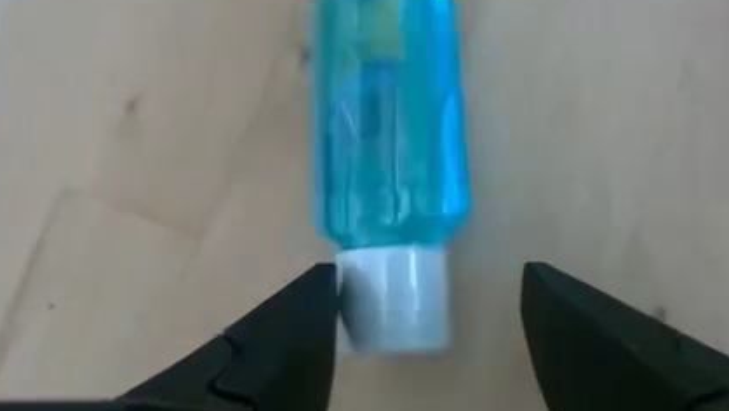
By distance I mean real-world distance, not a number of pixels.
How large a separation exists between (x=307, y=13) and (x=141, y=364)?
3.76 inches

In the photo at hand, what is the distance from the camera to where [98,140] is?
0.152 m

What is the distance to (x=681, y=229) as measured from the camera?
0.111 meters

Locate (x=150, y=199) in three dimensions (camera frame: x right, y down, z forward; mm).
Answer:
(-54, -2, 144)

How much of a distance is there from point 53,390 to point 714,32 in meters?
0.174

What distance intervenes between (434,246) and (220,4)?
0.300 ft

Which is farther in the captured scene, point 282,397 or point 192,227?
point 192,227

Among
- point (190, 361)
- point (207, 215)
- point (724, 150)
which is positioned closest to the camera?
point (190, 361)

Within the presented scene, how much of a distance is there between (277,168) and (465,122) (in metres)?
0.046

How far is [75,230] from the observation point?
14.8 cm

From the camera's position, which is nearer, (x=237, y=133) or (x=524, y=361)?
(x=524, y=361)

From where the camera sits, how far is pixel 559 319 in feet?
0.286

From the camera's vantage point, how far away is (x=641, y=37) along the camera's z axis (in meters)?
0.120

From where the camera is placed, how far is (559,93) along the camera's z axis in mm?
123

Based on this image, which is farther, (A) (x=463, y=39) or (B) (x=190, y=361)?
(A) (x=463, y=39)

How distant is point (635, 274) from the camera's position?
0.368ft

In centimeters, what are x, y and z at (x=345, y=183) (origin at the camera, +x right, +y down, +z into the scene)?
(-0.4, -0.4, 11.0)

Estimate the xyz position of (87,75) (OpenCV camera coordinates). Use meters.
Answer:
(-0.077, -0.036, 0.157)

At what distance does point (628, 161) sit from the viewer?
0.116 meters

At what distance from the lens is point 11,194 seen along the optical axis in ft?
0.512

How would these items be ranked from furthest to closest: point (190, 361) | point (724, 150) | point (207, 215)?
point (207, 215)
point (724, 150)
point (190, 361)

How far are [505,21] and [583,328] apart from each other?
0.255ft
